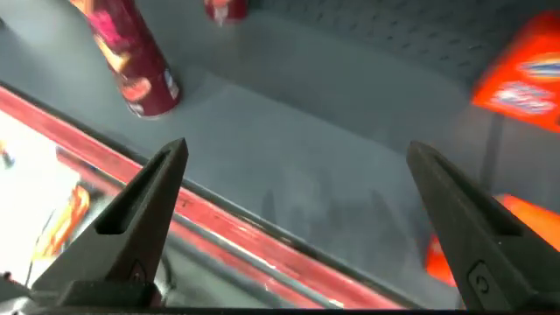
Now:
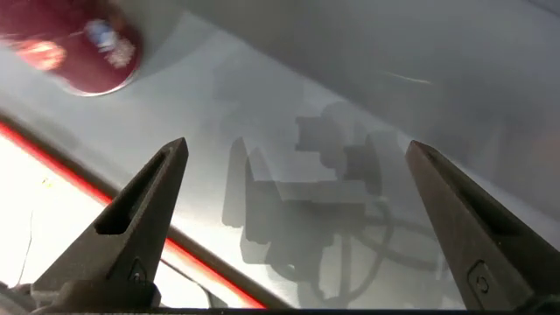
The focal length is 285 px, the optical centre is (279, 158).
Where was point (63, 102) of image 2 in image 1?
[133, 125]
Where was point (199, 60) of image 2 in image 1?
[218, 98]
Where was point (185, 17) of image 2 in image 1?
[209, 75]
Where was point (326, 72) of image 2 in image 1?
[297, 100]
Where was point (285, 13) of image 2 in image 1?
[270, 70]
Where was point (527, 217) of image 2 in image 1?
hidden
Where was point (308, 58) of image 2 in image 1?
[285, 93]
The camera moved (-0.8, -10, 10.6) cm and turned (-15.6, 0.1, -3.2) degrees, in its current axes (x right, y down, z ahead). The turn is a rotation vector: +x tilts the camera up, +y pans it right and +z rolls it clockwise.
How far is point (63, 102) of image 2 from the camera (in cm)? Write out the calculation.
Same point in image 1: (133, 125)
Lens distortion: small
With the camera's turn undone = (133, 125) rotated by (15.6, -0.1, 3.2) degrees = (126, 33)
Parallax in y = 33 - 102 = -69 px
Pixels from centre = 33 - 158 = -125 px
Depth = (focal length * move down - pixels from centre * move ahead) / parallax = (285 * (-10) - (-125) * 10.6) / (-69) = (-2850 - (-1325)) / (-69) = -1525 / (-69) = 22.1 cm
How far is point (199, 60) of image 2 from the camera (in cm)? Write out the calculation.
Same point in image 1: (218, 98)
Lens distortion: small
With the camera's turn undone = (218, 98) rotated by (15.6, -0.1, 3.2) degrees = (217, 6)
Parallax in y = 6 - 60 = -54 px
Pixels from centre = 6 - 158 = -152 px
Depth = (focal length * move down - pixels from centre * move ahead) / parallax = (285 * (-10) - (-152) * 10.6) / (-54) = (-2850 - (-1611.2)) / (-54) = -1238.8 / (-54) = 22.9 cm
